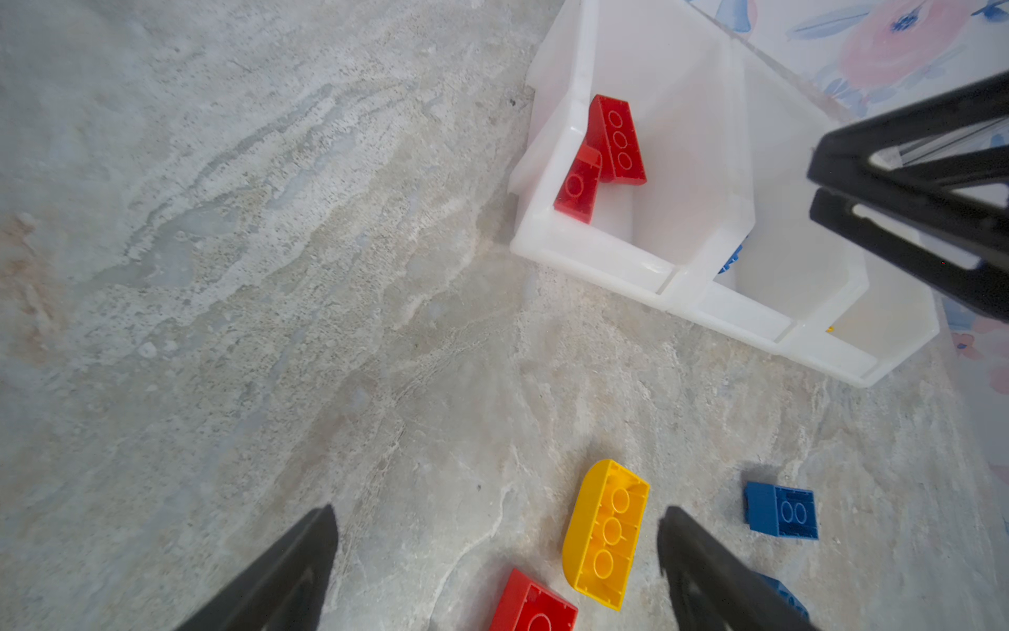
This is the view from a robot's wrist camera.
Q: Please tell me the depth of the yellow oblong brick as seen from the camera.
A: approx. 7.9 in
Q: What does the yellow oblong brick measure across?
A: approx. 1.6 in
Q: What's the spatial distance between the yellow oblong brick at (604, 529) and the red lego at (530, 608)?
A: approx. 2.3 in
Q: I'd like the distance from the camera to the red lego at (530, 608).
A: approx. 6.7 in
